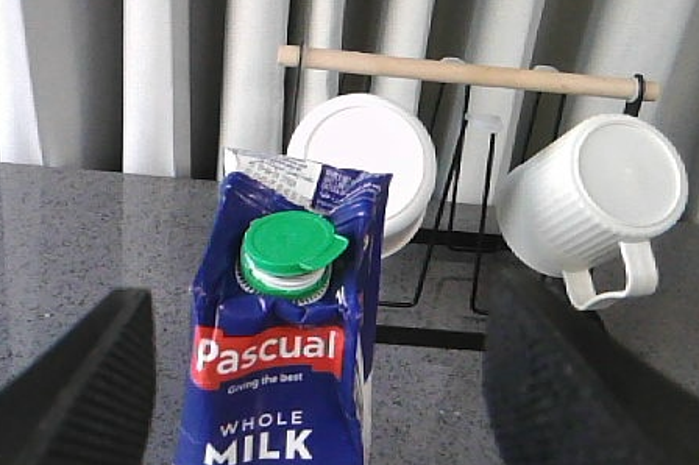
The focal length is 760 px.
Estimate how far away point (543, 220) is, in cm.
46.2
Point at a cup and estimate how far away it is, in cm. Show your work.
Position in the image: (585, 202)
Endpoints: (554, 143), (654, 287)
Span in the image = √((654 − 554)² + (287 − 143)²) = 175 px
Real span ≈ 9.7 cm
Depth = focal length × real span ÷ span in the image = 760 × 9.7 ÷ 175 = 42.1 cm
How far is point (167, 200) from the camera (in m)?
0.643
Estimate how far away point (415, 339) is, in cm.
50.3
